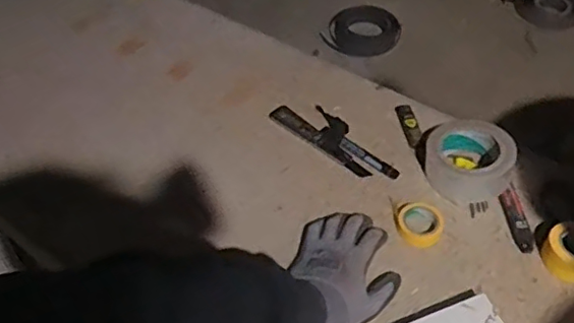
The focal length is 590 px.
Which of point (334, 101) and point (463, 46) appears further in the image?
point (463, 46)

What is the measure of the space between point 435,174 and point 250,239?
0.882 feet

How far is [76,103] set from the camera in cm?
110.4

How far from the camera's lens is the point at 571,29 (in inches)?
96.25

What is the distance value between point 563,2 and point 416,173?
203.7 cm

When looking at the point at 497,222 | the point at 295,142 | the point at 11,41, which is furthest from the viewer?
the point at 11,41

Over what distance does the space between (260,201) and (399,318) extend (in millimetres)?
236

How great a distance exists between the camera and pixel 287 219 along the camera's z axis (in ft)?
2.529

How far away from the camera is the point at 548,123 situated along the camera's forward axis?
2197 millimetres

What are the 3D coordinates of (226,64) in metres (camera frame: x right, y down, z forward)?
(-0.101, -0.161, 0.987)

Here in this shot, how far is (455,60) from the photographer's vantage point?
231.2cm

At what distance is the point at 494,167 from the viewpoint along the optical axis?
77.6cm

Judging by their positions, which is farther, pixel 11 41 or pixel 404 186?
pixel 11 41

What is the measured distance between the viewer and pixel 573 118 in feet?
7.123

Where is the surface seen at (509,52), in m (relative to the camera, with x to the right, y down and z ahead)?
(0.866, -0.426, 2.315)

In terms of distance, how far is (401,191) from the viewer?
80.8 cm

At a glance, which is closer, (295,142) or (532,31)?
(295,142)

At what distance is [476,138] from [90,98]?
0.684 meters

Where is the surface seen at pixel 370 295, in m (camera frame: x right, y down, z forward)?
(0.097, 0.155, 0.689)

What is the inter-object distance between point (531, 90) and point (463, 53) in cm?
31.8

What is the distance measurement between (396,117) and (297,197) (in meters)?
0.214

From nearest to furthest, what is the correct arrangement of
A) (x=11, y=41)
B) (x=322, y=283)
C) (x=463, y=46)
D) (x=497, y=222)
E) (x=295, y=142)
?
(x=322, y=283), (x=497, y=222), (x=295, y=142), (x=11, y=41), (x=463, y=46)

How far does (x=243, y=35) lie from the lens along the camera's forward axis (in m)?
1.032
